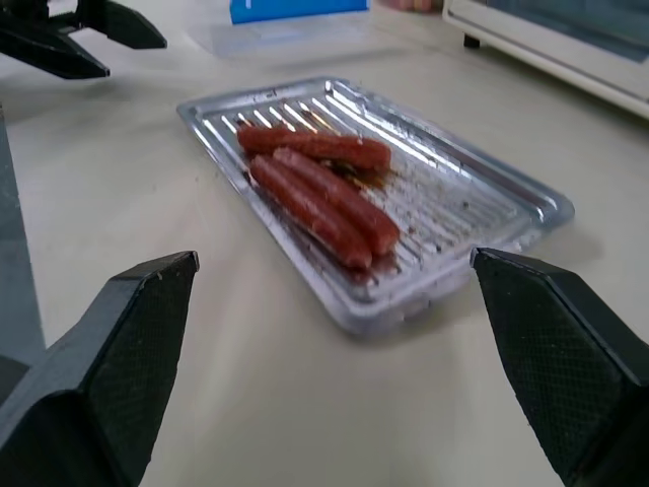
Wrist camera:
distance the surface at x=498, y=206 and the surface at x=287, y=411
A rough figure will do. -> 15 cm
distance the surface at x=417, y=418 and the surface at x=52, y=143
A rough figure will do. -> 28 cm
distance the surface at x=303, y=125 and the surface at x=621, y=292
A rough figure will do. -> 21 cm
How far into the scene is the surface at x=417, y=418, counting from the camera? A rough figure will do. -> 13 cm
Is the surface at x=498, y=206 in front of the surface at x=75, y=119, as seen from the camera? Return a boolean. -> True
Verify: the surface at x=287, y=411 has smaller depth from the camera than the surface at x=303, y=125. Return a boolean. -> True
